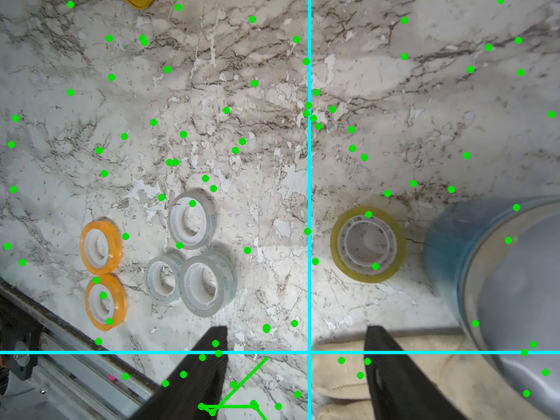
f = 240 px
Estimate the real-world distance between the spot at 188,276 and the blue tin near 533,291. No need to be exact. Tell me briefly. It's about 20 cm.
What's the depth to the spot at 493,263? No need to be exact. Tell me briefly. Its depth is about 7 cm.
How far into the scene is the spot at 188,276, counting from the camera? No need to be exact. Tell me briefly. Roughly 20 cm from the viewpoint.
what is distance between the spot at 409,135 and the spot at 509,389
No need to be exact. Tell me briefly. Looks like 15 cm.
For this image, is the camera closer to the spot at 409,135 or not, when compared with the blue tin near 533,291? No.
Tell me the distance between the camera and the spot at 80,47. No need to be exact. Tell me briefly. It's roughly 27 cm from the lens.
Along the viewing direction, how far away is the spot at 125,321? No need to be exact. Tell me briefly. I'd say 26 cm.
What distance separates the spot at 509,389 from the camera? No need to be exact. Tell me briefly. Close to 13 cm.
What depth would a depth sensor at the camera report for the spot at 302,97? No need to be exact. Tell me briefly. 17 cm or so.
